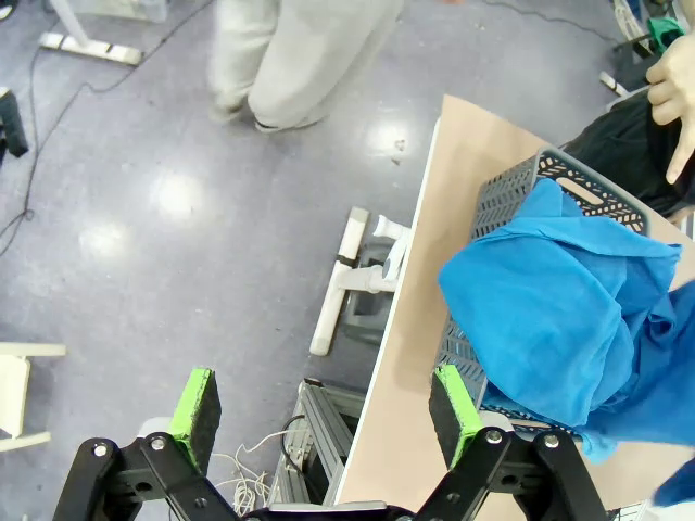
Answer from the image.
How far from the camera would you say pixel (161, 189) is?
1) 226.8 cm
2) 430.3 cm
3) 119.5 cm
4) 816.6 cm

3)

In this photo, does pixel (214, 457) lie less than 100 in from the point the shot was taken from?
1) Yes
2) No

1)

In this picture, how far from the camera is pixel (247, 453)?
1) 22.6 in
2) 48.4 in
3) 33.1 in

2)

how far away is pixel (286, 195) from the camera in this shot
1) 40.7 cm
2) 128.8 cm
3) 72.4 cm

2)

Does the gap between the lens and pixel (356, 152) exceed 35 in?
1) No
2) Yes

2)

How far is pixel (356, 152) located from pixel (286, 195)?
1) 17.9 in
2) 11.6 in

2)

